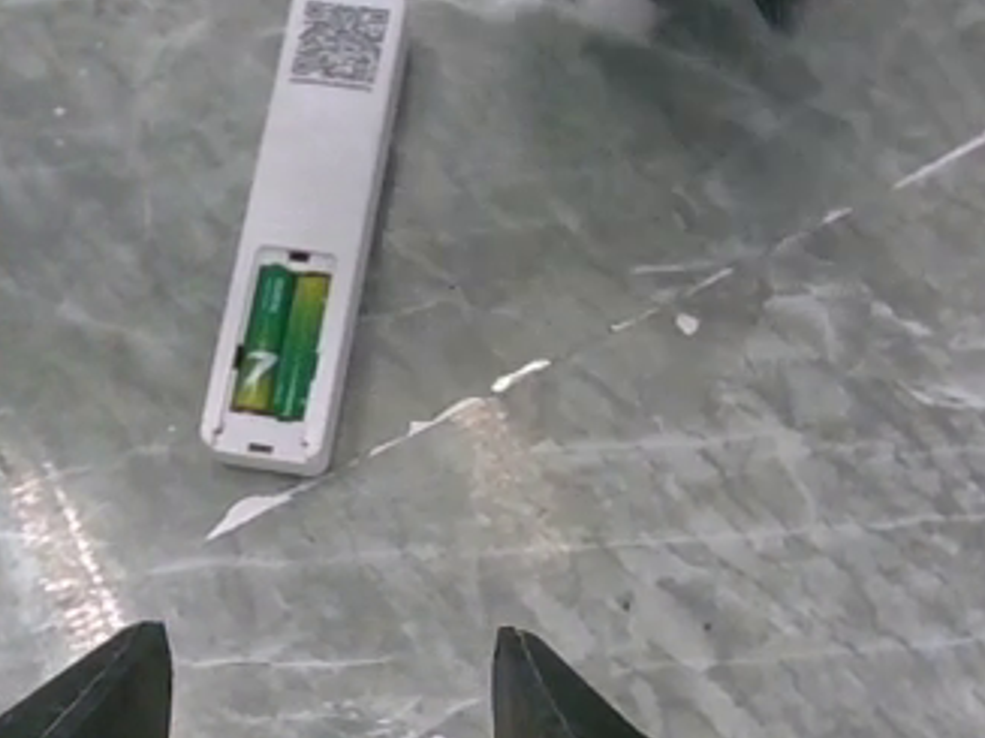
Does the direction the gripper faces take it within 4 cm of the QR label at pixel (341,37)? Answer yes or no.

No

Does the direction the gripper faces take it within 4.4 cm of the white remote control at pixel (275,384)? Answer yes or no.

No

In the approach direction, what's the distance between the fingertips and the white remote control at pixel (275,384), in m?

0.159

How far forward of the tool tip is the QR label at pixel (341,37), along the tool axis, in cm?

25.3

